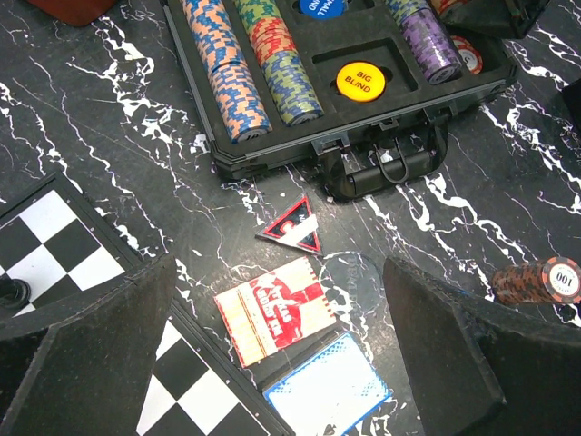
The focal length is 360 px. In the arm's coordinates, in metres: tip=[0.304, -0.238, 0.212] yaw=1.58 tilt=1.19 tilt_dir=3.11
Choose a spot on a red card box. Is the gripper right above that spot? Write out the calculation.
Red card box: pixel (272, 316)
Where the gripper would land: (259, 302)
Offset right in the picture ≈ 0.012 m
Offset up in the picture ≈ -0.012 m
Picture right, in the arm's axes = (cos(yaw), sin(yaw)) = (cos(1.58), sin(1.58)) = (-0.009, 1.000)
Picture up, in the arm's axes = (-sin(yaw), cos(yaw)) = (-1.000, -0.009)
Move = offset right × picture right + offset up × picture up = 0.012 × (-0.009, 1.000) + (-0.012) × (-1.000, -0.009) = (0.012, 0.012) m
New position = tip + move = (0.304, -0.238) + (0.012, 0.012) = (0.316, -0.226) m
Length of the move = √(0.012² + 0.012²) = 0.017 m
Lined up (within 0.02 m)? 0.017 < 0.02, so yes
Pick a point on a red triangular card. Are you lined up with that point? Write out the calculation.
Red triangular card: pixel (292, 230)
Where the gripper would land: (259, 302)
Offset right in the picture ≈ 0.032 m
Offset up in the picture ≈ 0.070 m
Picture right, in the arm's axes = (cos(yaw), sin(yaw)) = (cos(1.58), sin(1.58)) = (-0.009, 1.000)
Picture up, in the arm's axes = (-sin(yaw), cos(yaw)) = (-1.000, -0.009)
Move = offset right × picture right + offset up × picture up = 0.032 × (-0.009, 1.000) + 0.070 × (-1.000, -0.009) = (-0.070, 0.031) m
New position = tip + move = (0.304, -0.238) + (-0.070, 0.031) = (0.234, -0.207) m
Length of the move = √((-0.070)² + 0.031²) = 0.077 m
Lined up (within 0.02 m)? 0.077 ≥ 0.02, so no
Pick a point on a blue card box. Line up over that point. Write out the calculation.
Blue card box: pixel (328, 391)
Where the gripper would land: (259, 302)
Offset right in the picture ≈ 0.060 m
Offset up in the picture ≈ -0.074 m
Picture right, in the arm's axes = (cos(yaw), sin(yaw)) = (cos(1.58), sin(1.58)) = (-0.009, 1.000)
Picture up, in the arm's axes = (-sin(yaw), cos(yaw)) = (-1.000, -0.009)
Move = offset right × picture right + offset up × picture up = 0.060 × (-0.009, 1.000) + (-0.074) × (-1.000, -0.009) = (0.073, 0.061) m
New position = tip + move = (0.304, -0.238) + (0.073, 0.061) = (0.377, -0.177) m
Length of the move = √(0.073² + 0.061²) = 0.095 m
Already lined up (within 0.02 m)? 0.095 ≥ 0.02, so no
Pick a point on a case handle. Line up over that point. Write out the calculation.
Case handle: pixel (381, 173)
Where the gripper would land: (259, 302)
Offset right in the picture ≈ 0.117 m
Offset up in the picture ≈ 0.127 m
Picture right, in the arm's axes = (cos(yaw), sin(yaw)) = (cos(1.58), sin(1.58)) = (-0.009, 1.000)
Picture up, in the arm's axes = (-sin(yaw), cos(yaw)) = (-1.000, -0.009)
Move = offset right × picture right + offset up × picture up = 0.117 × (-0.009, 1.000) + 0.127 × (-1.000, -0.009) = (-0.128, 0.116) m
New position = tip + move = (0.304, -0.238) + (-0.128, 0.116) = (0.176, -0.122) m
Length of the move = √((-0.128)² + 0.116²) = 0.173 m
Already lined up (within 0.02 m)? 0.173 ≥ 0.02, so no
